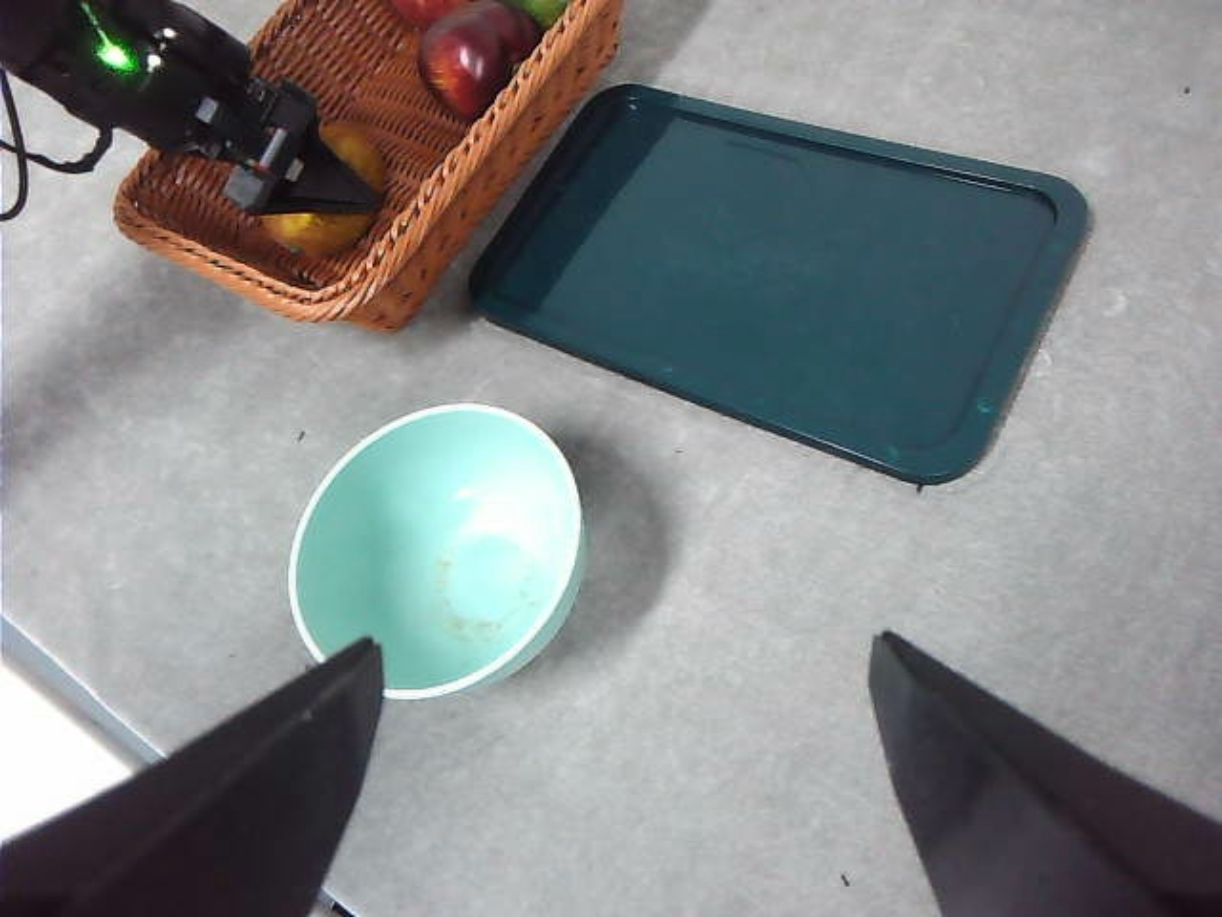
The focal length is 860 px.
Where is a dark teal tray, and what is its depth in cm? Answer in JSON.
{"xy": [846, 291], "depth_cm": 39.9}
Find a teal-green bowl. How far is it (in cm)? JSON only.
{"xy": [440, 545], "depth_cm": 39.2}
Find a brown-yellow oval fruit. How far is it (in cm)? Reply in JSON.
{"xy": [308, 234], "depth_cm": 46.0}
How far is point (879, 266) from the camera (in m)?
0.401
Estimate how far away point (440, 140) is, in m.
0.496
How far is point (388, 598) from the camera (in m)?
0.370
